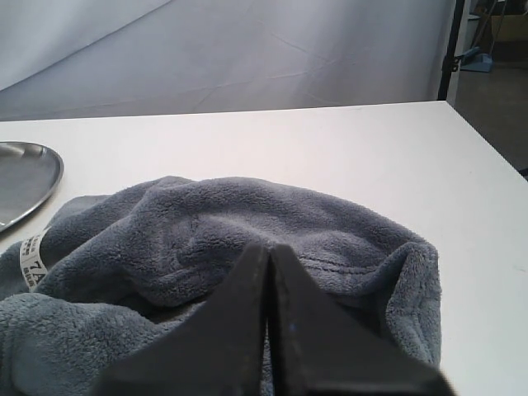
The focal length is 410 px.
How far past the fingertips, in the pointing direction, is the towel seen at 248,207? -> 141 mm
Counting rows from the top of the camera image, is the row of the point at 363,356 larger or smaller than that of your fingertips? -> larger
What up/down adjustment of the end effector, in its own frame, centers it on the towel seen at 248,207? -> down: 35 mm
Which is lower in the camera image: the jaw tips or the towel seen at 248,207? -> the jaw tips
